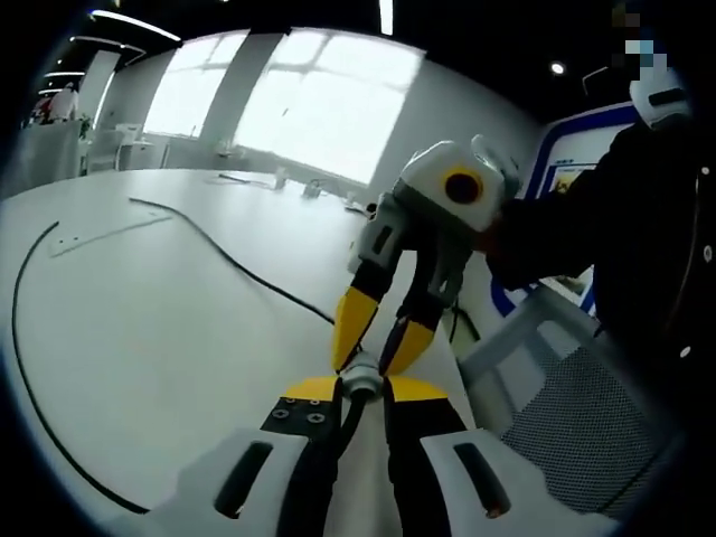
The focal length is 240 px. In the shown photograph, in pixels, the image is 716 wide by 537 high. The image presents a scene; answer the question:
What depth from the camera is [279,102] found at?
80.98 inches

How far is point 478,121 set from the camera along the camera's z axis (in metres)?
1.876

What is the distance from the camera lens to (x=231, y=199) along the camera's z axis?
2.122ft

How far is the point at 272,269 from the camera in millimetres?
355

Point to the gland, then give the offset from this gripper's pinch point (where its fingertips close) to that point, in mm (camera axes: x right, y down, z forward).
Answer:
[360, 382], offset (-5, -1, -2)

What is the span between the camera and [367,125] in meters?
2.072

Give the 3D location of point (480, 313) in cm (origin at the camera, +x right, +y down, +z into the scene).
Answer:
(126.6, 46.2, 230.2)

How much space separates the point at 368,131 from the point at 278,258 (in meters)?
2.192

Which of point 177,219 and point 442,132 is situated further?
point 442,132

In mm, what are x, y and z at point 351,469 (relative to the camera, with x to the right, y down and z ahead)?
(-8, 141, 125)

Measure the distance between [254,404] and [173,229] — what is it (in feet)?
1.197

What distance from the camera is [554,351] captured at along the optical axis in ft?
0.641

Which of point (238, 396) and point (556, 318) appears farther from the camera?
point (556, 318)

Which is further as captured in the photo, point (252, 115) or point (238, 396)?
point (252, 115)

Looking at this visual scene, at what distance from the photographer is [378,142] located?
6.945ft

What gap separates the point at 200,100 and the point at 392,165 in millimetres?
2837

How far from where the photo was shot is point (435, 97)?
186.8cm

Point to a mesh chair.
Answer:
(571, 415)

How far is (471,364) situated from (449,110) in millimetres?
2488
